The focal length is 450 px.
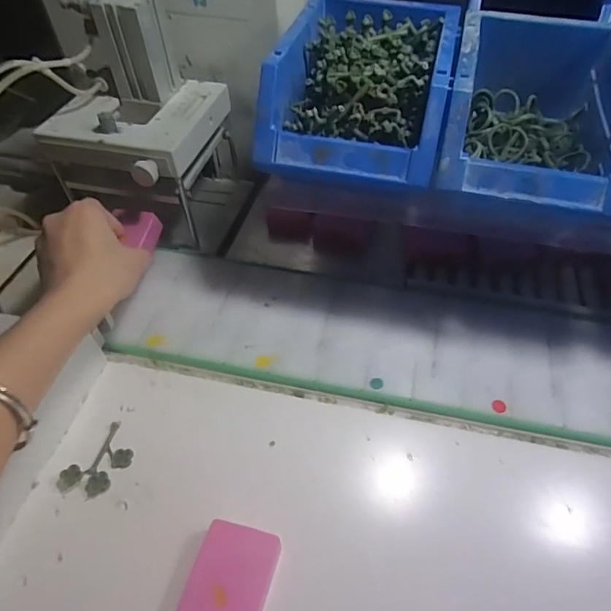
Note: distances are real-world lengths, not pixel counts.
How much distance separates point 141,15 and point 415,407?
0.39m

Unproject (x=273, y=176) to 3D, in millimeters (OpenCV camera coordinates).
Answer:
(-24, -101, 365)

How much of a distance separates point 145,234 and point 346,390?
0.754ft

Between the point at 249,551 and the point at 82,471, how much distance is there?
13.6cm

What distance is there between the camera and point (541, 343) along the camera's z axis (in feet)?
1.22

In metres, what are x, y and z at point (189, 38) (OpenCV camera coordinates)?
(-0.114, -0.265, 0.474)

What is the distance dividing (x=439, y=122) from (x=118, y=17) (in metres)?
0.28

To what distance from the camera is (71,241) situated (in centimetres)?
33.0

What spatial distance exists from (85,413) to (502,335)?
1.132ft

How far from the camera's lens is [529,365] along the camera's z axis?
35.9cm

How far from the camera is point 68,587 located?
0.909 ft

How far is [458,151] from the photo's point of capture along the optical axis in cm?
29.0

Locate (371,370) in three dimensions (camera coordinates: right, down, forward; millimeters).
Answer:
(54, 53, 362)

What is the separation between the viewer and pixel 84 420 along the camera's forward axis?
35.0cm

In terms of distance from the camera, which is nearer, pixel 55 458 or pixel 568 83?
pixel 55 458

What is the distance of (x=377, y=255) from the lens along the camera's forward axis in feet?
1.48

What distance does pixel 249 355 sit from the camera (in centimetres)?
37.5

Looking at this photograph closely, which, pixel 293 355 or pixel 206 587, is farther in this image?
pixel 293 355

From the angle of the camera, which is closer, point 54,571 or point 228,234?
point 54,571

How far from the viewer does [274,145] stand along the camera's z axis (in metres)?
0.32

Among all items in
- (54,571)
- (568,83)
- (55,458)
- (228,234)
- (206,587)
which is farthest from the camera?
(228,234)

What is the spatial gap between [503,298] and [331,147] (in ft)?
0.72

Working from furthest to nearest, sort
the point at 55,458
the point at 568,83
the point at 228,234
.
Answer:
1. the point at 228,234
2. the point at 568,83
3. the point at 55,458
